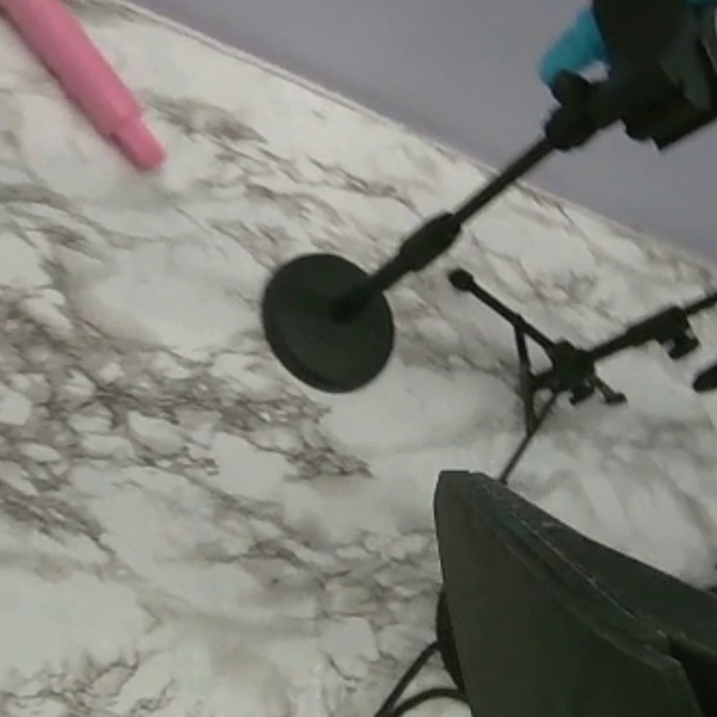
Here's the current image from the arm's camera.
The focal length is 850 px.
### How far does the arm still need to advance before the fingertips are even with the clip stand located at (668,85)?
24.2 centimetres

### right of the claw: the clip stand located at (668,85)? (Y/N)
Y

